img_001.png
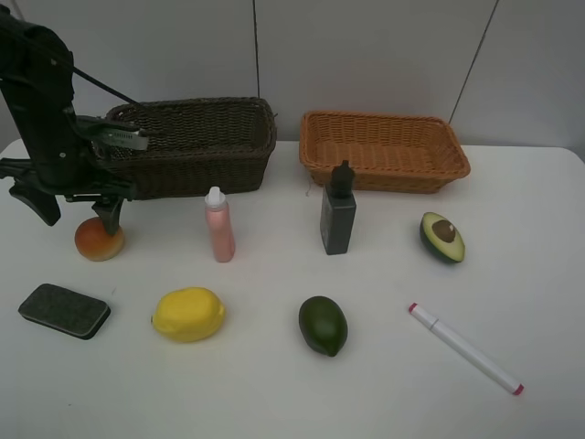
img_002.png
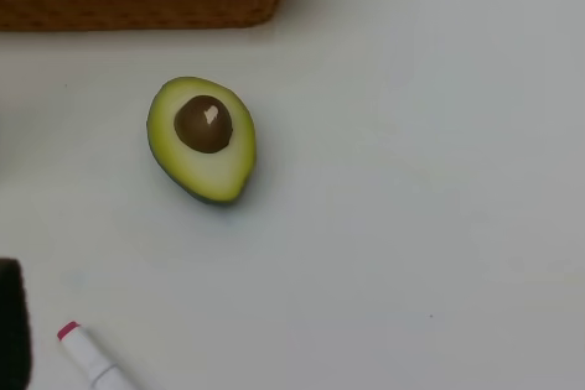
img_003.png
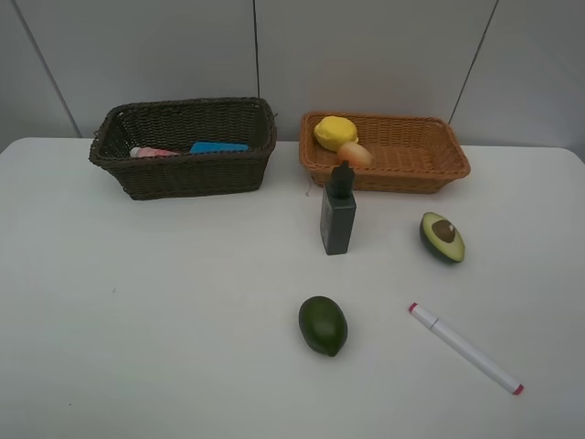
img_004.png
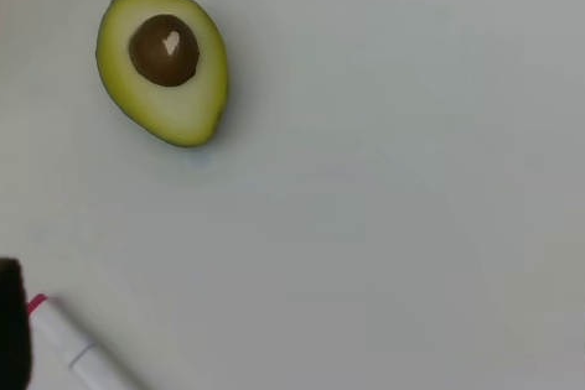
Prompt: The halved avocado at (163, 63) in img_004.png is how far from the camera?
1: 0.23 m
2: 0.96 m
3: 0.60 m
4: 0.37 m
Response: 4: 0.37 m

